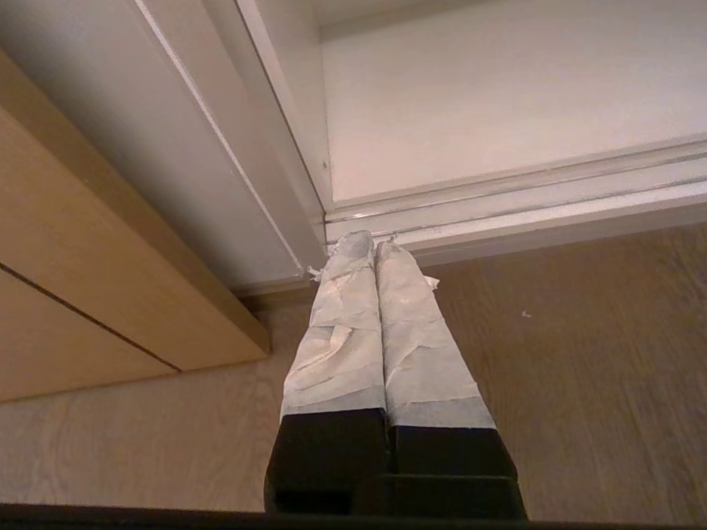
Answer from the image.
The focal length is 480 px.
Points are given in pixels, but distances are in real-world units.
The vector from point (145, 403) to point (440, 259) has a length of 19.8 inches.
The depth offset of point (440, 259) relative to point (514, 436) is 5.1 inches.
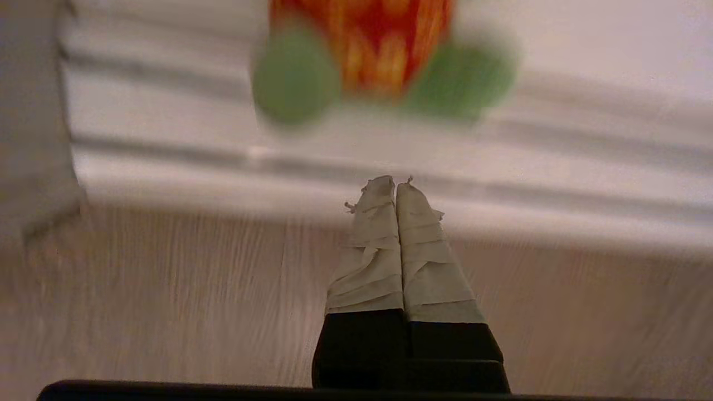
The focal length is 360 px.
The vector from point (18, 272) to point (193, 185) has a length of 5.0 inches.
